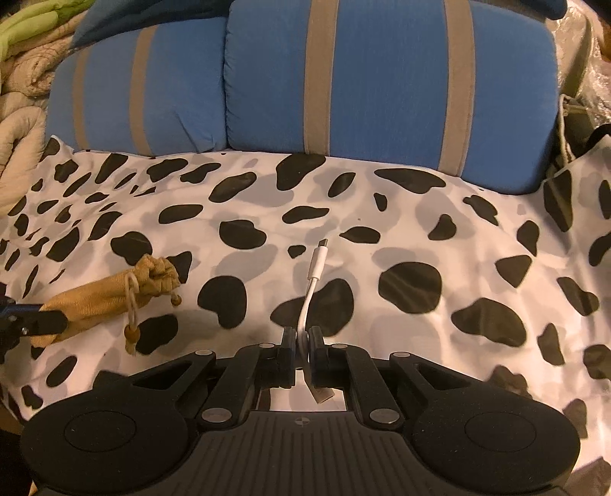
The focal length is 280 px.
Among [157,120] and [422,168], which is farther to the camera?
[157,120]

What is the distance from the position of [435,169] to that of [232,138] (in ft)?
1.201

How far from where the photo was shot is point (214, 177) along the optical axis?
0.437 m

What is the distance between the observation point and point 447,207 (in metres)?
0.329

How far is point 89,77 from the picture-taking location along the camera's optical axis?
418 millimetres

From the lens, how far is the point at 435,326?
0.804 feet

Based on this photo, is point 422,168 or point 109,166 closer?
point 422,168

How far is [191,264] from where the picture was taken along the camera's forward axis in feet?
1.096

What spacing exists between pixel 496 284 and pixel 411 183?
0.603 ft

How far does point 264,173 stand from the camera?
0.450 meters

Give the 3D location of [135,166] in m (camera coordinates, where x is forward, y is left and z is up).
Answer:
(0.531, 0.369, 0.220)

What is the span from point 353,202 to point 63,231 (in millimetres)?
532

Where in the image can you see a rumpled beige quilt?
[19, 111]

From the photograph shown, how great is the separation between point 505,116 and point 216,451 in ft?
1.594

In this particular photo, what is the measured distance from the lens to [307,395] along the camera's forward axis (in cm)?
20.7

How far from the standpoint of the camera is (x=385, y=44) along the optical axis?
31.2 cm

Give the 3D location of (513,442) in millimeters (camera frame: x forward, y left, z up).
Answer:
(39, -44, -37)

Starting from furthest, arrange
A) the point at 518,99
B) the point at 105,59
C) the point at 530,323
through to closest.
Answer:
the point at 105,59 → the point at 518,99 → the point at 530,323

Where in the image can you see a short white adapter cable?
[311,289]
